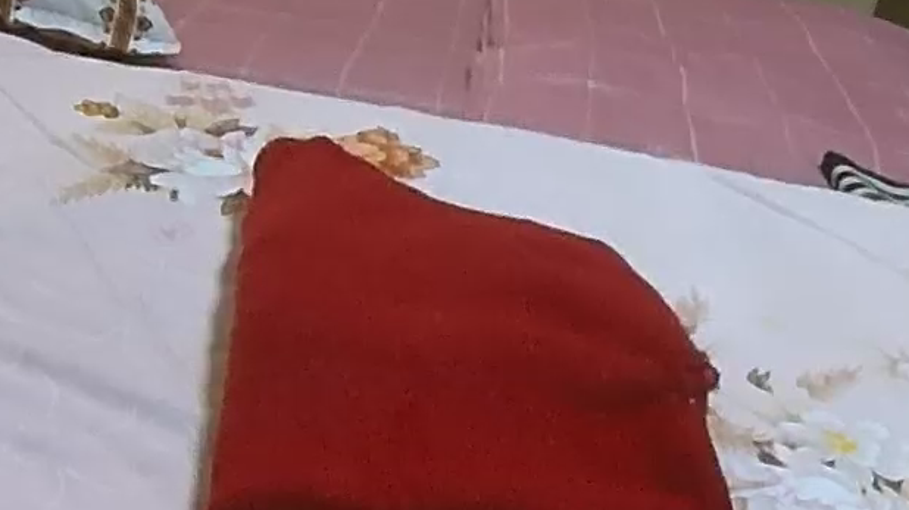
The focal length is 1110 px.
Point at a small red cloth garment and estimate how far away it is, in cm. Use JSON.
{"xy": [455, 400], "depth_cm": 46.2}
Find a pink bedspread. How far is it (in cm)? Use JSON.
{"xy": [643, 60], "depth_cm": 174.4}
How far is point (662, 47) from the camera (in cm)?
185.5
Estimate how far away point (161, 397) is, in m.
0.48
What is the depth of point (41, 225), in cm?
58.1
